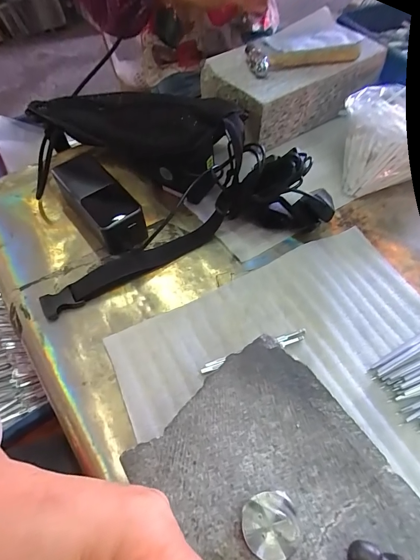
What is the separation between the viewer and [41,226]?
42.6cm

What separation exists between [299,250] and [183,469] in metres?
0.252

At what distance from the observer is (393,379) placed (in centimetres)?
31.2

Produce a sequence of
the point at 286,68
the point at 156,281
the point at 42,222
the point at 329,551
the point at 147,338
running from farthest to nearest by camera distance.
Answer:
the point at 286,68 → the point at 42,222 → the point at 156,281 → the point at 147,338 → the point at 329,551

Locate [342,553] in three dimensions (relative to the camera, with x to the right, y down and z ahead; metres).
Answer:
(0.080, 0.165, 0.205)

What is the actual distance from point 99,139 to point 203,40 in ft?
1.131

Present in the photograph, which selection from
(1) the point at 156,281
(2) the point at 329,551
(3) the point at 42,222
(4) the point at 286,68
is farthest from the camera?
(4) the point at 286,68

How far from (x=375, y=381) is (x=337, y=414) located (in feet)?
0.288

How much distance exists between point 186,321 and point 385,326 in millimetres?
202

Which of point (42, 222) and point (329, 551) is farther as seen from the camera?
point (42, 222)

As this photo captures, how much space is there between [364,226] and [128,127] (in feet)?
1.097

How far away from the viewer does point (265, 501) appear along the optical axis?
0.204 metres

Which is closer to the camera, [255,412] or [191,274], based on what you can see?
[255,412]

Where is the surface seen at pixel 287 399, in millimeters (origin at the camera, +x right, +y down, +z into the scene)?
(58, 89, 254)

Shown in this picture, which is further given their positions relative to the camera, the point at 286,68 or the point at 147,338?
the point at 286,68

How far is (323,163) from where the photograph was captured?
48.3 centimetres

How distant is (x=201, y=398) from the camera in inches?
10.10

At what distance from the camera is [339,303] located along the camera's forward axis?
35.4 centimetres

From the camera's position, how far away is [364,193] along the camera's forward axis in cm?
44.1

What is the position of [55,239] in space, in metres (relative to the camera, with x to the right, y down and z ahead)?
(-0.187, -0.048, 0.413)

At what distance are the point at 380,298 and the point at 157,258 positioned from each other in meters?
0.247

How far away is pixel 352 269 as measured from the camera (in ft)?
1.227

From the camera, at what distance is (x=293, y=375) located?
26.4 cm
